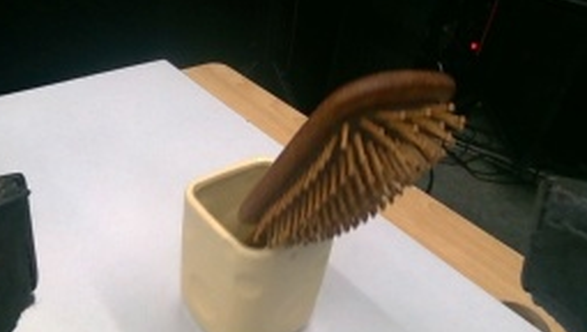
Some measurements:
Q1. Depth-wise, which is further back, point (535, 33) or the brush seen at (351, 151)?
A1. point (535, 33)

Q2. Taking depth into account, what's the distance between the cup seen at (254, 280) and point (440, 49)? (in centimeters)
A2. 178.5

